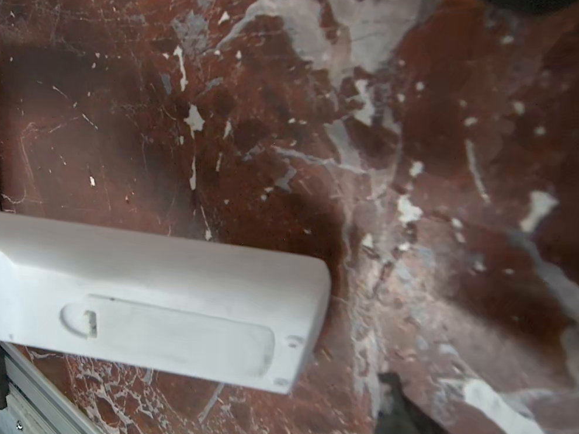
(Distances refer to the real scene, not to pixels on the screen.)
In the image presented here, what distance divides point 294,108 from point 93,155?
0.118 m

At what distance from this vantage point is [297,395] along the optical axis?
0.172 metres

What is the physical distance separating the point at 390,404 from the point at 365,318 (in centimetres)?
5.0

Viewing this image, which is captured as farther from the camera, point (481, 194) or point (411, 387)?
point (411, 387)

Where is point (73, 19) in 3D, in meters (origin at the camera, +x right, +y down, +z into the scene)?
(-0.106, -0.093, 0.171)

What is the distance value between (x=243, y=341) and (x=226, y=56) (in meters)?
0.093

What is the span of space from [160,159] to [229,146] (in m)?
0.039

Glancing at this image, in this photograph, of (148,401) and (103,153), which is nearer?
(103,153)

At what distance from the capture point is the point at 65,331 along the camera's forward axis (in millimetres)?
122

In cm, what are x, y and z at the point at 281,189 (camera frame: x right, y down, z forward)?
(-0.4, -0.9, 14.8)

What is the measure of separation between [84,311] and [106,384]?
0.160 meters

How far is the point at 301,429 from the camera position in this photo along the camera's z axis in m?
0.176

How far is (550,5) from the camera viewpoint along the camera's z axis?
8.8 centimetres

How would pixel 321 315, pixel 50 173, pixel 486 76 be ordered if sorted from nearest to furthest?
pixel 486 76
pixel 321 315
pixel 50 173

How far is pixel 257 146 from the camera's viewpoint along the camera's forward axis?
0.481 feet

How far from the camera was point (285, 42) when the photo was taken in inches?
5.16

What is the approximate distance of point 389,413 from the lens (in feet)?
0.328

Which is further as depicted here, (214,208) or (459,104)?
(214,208)

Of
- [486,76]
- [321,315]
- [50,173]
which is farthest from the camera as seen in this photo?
[50,173]

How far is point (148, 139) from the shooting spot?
171mm

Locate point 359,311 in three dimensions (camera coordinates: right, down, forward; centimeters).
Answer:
(2.1, 2.9, 14.8)

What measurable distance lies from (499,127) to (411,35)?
3.1 cm

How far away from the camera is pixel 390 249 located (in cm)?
13.7
